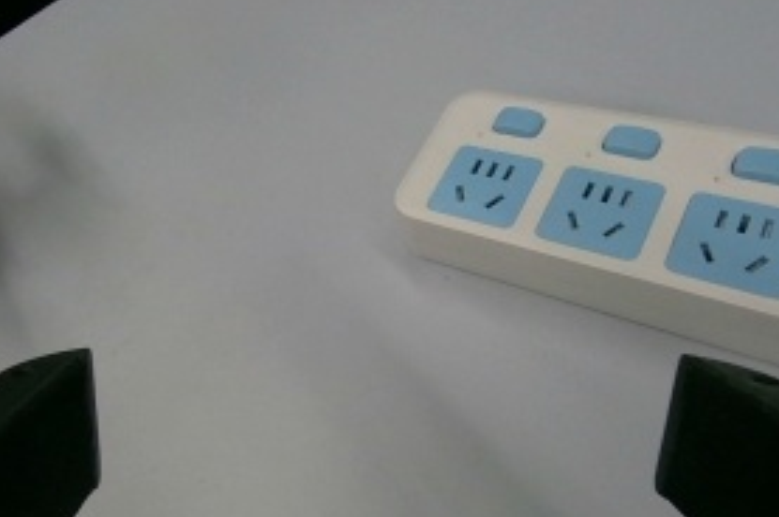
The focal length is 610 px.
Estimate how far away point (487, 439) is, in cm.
21.1
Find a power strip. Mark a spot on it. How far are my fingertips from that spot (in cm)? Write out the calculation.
Where the fingertips would meet: pixel (362, 361), depth ≈ 11.2 cm
Power strip: pixel (718, 234), depth ≈ 19.2 cm
Ahead = object depth - fingertip depth = 19.2 - 11.2 = 8.0 cm
Right of the fingertips ≈ 11.9 cm
Down from the fingertips ≈ -3.5 cm
Straight-line distance = √(ahead² + right² + down²) = √(8.0² + 11.9² + (-3.5)²) = 14.8 cm
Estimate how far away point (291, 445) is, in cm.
23.2
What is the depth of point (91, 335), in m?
0.291
